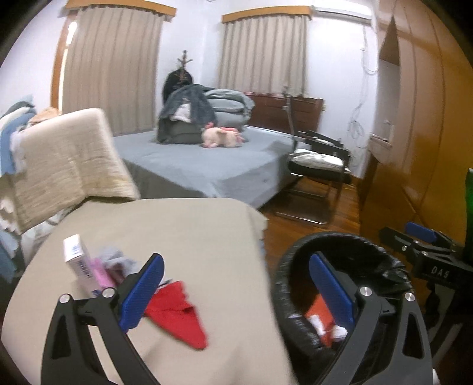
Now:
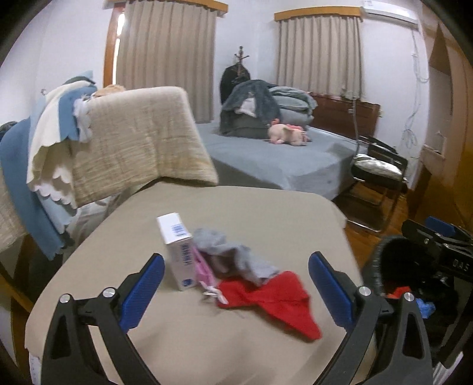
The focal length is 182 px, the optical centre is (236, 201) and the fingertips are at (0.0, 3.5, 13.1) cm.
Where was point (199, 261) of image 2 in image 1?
[102, 274]
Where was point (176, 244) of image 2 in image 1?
[72, 261]
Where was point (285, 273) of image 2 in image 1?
[175, 283]
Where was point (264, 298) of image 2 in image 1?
[152, 307]
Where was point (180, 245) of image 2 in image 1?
[76, 262]
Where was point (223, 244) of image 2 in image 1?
[115, 258]
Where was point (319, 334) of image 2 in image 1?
[205, 343]
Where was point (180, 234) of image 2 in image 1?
[75, 253]
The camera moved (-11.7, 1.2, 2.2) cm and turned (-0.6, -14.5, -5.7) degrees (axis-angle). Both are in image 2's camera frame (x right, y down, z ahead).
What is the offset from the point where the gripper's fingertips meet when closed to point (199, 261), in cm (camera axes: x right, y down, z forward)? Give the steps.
Same point in image 1: (102, 274)
Lens distortion: too large to triangulate
Depth: about 24.6 cm
Right of the camera: about -5.3 cm
Down from the camera: about 8.6 cm
Offset = (right, down, depth) - fingertips = (-5.3, 8.6, 24.6) - (0.0, 3.5, 13.1) = (-5.3, 5.1, 11.5) cm
Is that point where the fingertips would close? no
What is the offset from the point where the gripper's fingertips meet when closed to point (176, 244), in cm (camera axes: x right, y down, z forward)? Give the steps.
Same point in image 1: (72, 261)
Lens distortion: too large to triangulate
Depth: about 19.4 cm
Right of the camera: about -6.8 cm
Down from the camera: about 4.8 cm
Offset = (right, down, depth) - fingertips = (-6.8, 4.8, 19.4) - (0.0, 3.5, 13.1) = (-6.8, 1.3, 6.3) cm
Is that point where the fingertips would close? no
